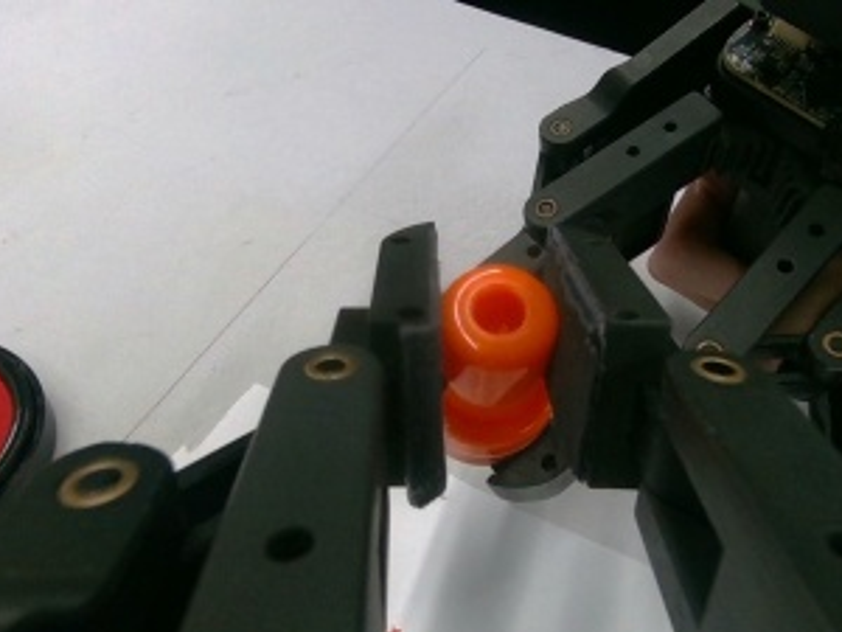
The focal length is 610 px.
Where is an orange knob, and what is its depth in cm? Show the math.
Position in the image: (500, 321)
Opposite edges: (498, 265), (503, 456)
Size in the image = √((503 − 498)² + (456 − 265)²) = 191 px
True size ≈ 3.2 cm
Depth = focal length × true size / size in the image = 610 × 3.2 / 191 = 10.2 cm
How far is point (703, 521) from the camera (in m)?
0.07
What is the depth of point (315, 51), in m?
0.34
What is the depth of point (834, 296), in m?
0.12
